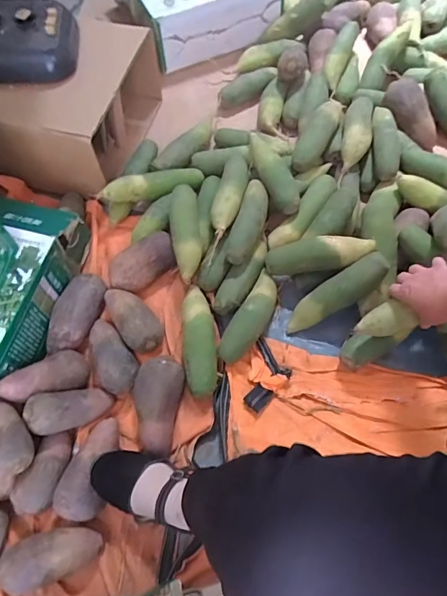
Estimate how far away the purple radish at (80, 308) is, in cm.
76.4
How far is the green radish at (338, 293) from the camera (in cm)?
74.9
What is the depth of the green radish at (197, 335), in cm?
75.6
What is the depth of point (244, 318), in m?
0.740
